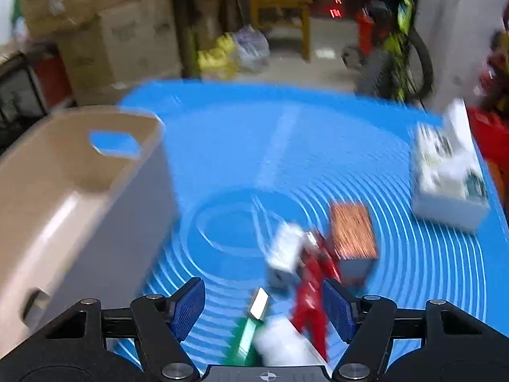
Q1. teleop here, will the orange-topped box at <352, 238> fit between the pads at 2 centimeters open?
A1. no

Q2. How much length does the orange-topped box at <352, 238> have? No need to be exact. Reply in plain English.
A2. Estimated 8 centimeters.

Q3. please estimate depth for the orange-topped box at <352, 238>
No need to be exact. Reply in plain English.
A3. Its depth is about 24 centimeters.

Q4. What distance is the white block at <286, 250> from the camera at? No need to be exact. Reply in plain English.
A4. It's roughly 26 centimeters from the lens.

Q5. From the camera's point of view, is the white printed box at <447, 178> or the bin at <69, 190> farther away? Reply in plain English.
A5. The farther one is the bin.

